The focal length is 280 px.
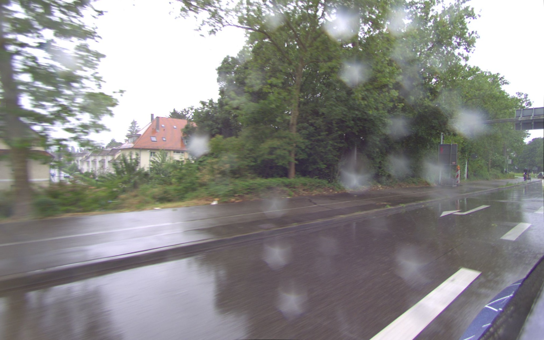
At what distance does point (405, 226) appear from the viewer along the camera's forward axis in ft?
66.8

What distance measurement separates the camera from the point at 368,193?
1371 centimetres

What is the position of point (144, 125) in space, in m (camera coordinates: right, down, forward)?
(-25.05, -8.04, 57.05)

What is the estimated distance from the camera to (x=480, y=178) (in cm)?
3237

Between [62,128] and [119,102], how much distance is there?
1.67m

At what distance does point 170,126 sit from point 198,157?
3869 cm

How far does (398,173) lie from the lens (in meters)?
19.8

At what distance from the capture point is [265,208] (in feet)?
28.5

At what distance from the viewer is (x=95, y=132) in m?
8.33

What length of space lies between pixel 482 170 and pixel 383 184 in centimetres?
2387

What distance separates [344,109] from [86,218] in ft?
36.8

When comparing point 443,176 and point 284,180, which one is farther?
point 443,176

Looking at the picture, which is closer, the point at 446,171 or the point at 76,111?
the point at 76,111

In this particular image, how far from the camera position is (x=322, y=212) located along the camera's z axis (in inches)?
334

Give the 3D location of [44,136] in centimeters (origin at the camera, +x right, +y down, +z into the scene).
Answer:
(-599, -77, 752)

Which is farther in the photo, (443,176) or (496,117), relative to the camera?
(496,117)

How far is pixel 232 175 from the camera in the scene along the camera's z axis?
11.3 metres

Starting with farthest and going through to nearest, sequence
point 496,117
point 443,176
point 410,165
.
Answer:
1. point 496,117
2. point 443,176
3. point 410,165

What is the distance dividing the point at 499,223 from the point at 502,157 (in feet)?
161

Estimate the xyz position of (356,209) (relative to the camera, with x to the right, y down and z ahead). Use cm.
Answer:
(286, 133, 914)

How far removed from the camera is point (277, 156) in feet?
39.5

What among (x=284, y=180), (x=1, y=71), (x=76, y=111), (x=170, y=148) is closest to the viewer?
(x=1, y=71)

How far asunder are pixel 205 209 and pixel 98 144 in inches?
136
